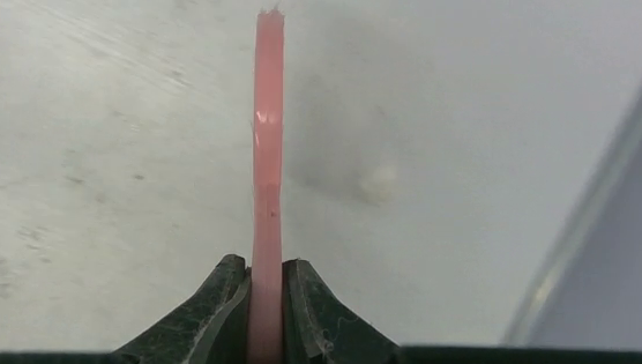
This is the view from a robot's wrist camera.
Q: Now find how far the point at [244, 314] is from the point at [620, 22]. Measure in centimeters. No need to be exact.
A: 41
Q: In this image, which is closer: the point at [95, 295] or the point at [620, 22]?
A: point at [95, 295]
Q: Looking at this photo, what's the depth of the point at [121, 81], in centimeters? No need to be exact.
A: 33
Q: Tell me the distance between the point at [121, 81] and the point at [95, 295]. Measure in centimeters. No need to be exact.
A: 15
